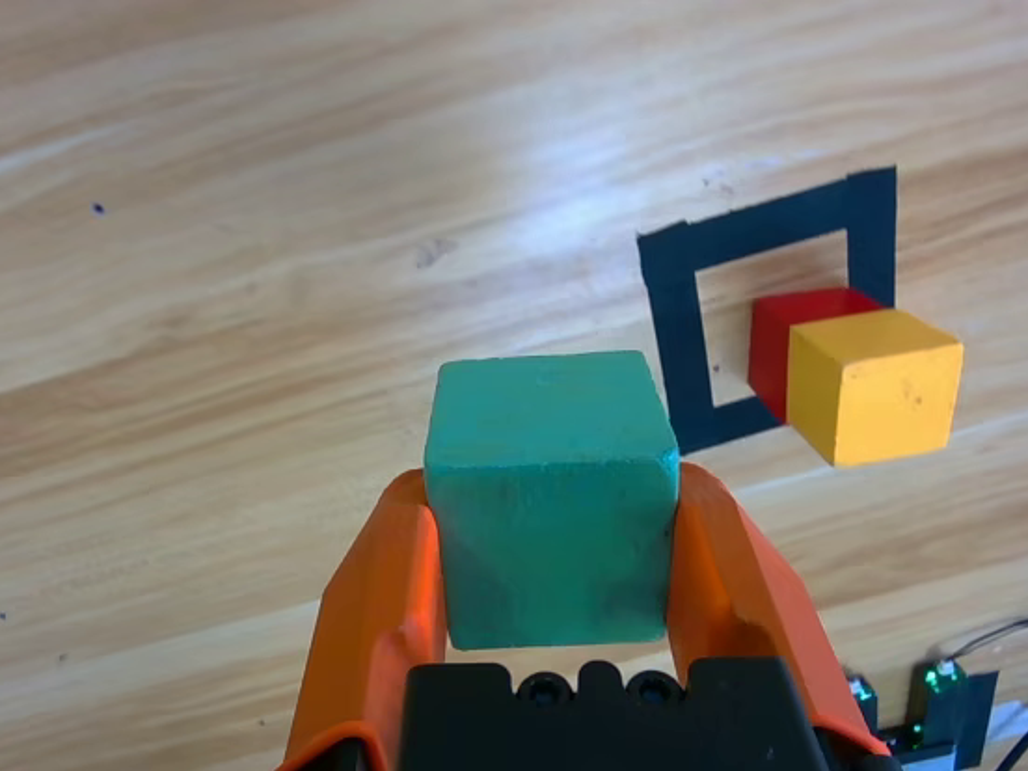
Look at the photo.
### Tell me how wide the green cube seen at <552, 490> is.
4.3 centimeters

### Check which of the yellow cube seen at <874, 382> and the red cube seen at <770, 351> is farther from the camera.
The red cube

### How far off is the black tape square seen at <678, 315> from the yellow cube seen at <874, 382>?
8.9 centimeters

